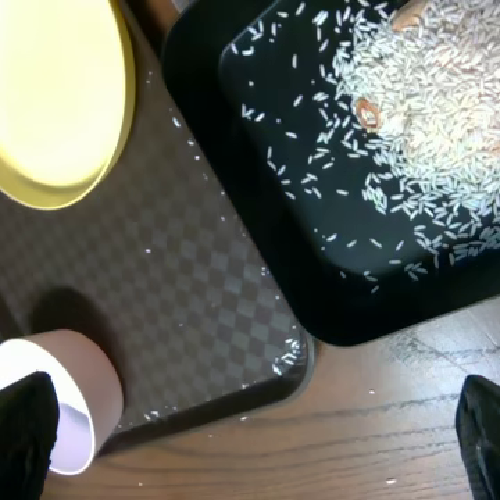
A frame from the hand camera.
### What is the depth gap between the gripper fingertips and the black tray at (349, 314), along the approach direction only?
141 mm.

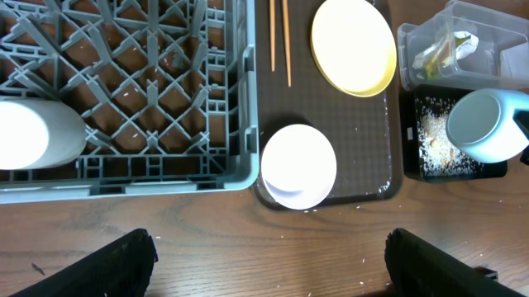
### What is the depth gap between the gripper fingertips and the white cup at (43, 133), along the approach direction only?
138 mm.

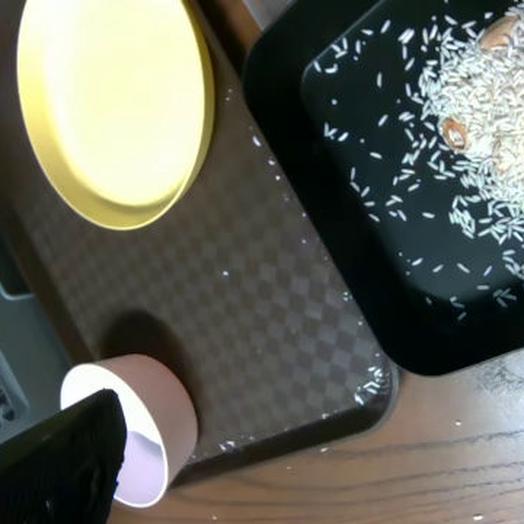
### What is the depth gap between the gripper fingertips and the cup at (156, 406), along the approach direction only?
189 mm.

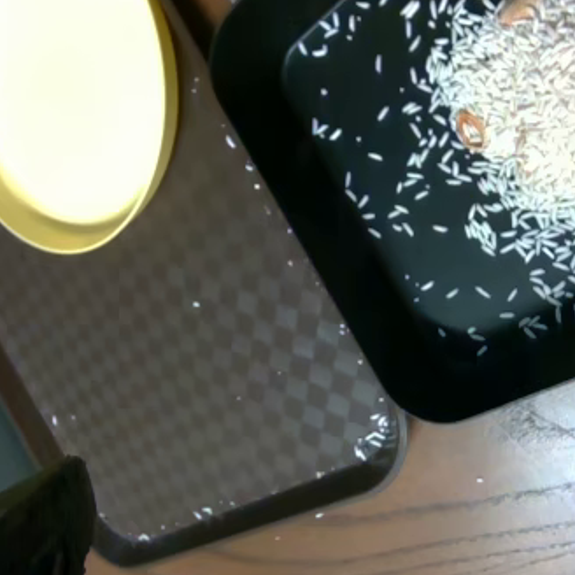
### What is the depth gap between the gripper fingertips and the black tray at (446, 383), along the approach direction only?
142 mm.

